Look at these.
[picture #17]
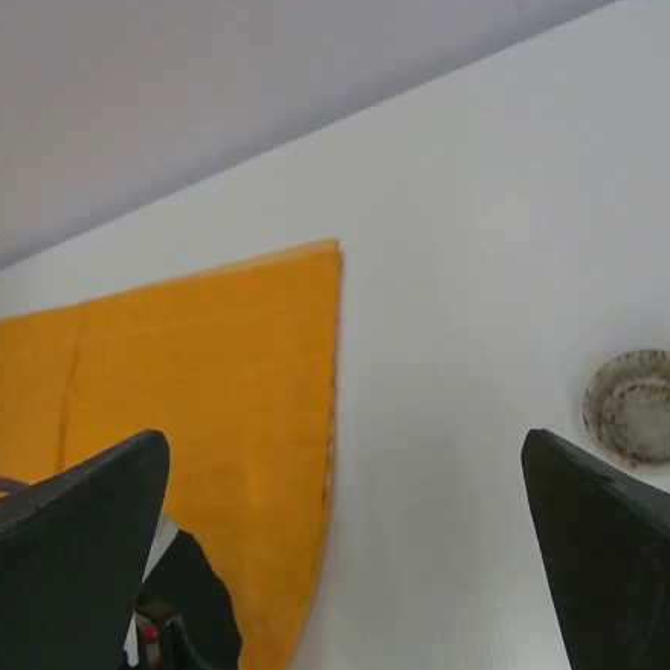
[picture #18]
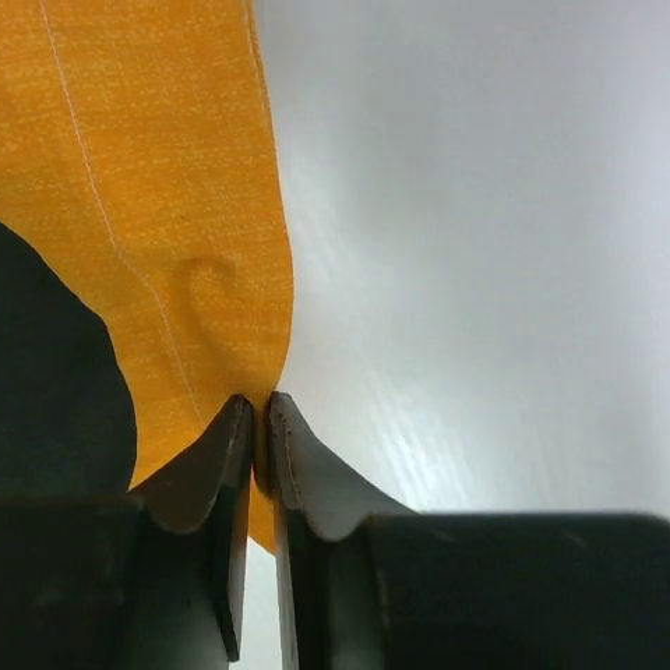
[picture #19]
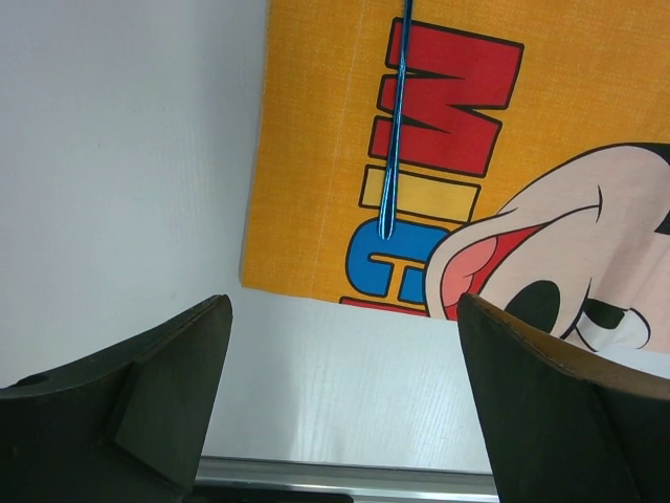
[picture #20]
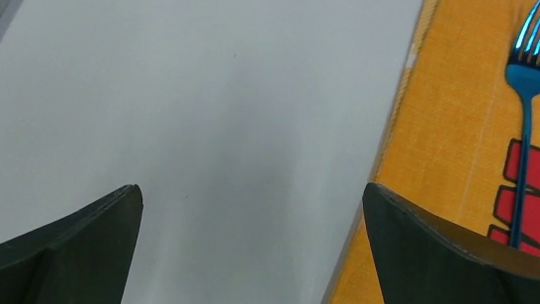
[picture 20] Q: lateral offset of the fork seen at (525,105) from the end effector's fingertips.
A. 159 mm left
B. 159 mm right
B
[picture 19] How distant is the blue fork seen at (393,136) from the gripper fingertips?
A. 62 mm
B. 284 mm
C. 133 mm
C
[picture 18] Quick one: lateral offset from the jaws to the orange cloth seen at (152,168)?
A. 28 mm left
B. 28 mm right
A
